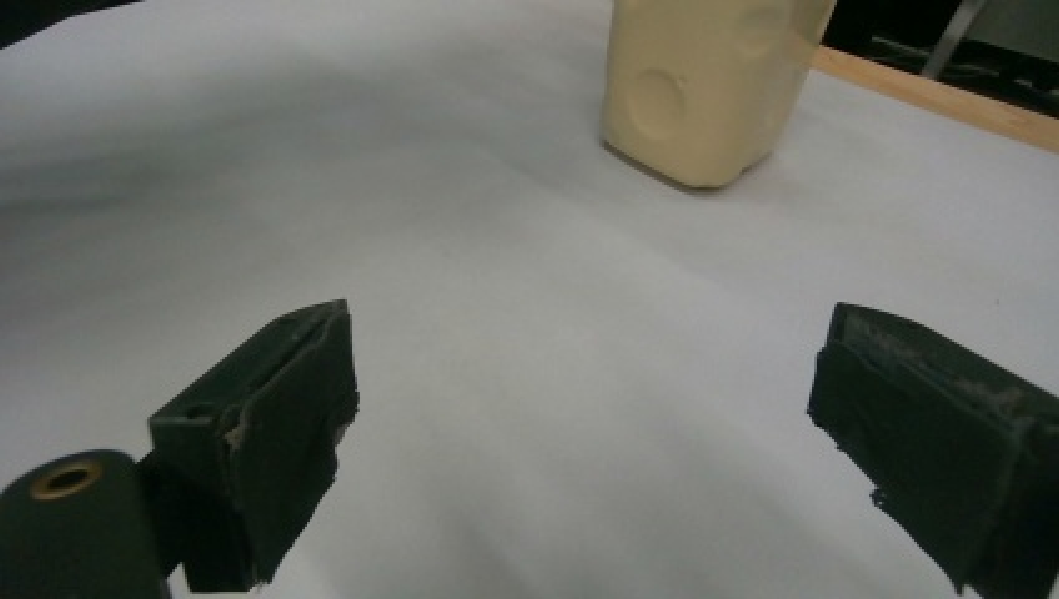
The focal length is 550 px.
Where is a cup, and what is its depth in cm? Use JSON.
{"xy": [705, 83], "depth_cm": 23.5}
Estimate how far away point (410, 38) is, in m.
0.400
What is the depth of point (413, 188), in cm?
28.0
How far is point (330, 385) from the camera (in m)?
0.082
